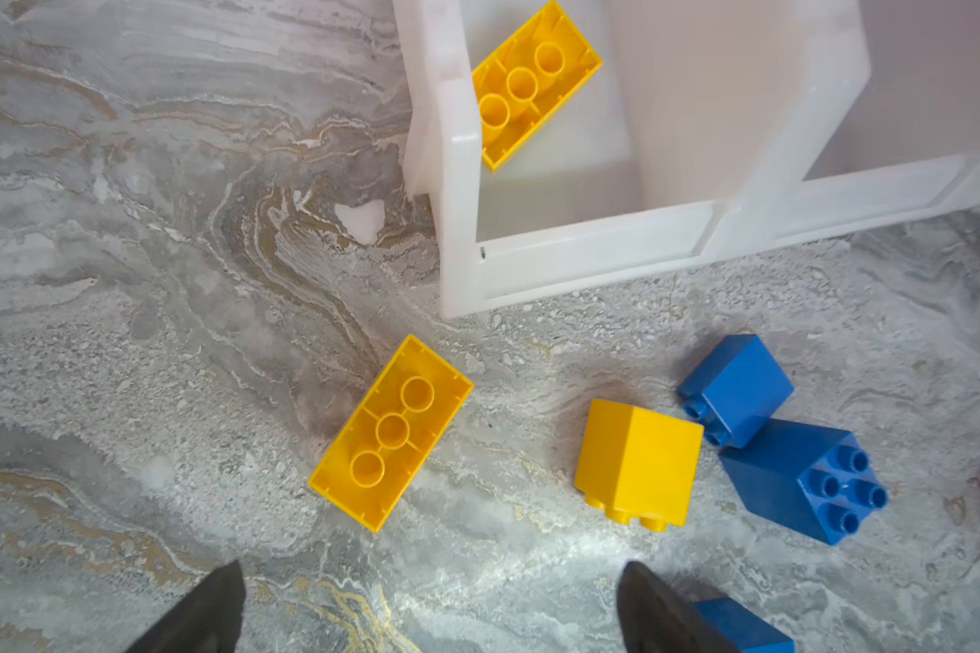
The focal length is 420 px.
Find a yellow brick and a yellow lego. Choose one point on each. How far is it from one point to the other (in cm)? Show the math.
Yellow brick: pixel (637, 465), depth: about 16.5 cm
Yellow lego: pixel (379, 452), depth: about 16.1 cm
Offset in the image plane: about 10.1 cm
Depth offset = 16.5 - 16.1 = 0.4 cm
Distance = sqrt(offset in the image plane^2 + depth offset^2) = sqrt(10.1^2 + 0.4^2) = 10.1 cm
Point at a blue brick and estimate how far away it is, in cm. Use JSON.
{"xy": [733, 391], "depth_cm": 19.0}
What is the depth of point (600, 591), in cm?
19.5
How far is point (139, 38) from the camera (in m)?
0.17
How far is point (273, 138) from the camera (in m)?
0.18
